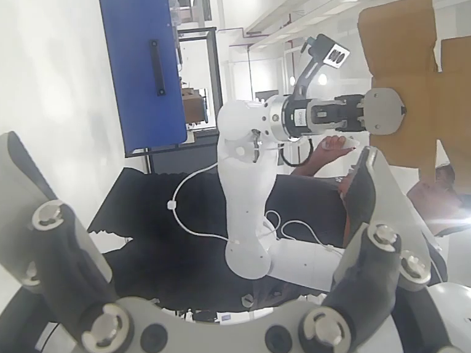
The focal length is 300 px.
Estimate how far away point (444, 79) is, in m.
0.314
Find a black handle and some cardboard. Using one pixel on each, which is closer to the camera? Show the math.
Black handle: at (153, 42), depth ≈ 70.7 cm
Cardboard: at (470, 105), depth ≈ 30.0 cm
Comparison: 30.0 < 70.7
Answer: cardboard
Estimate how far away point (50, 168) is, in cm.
30.5
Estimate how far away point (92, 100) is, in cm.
48.9
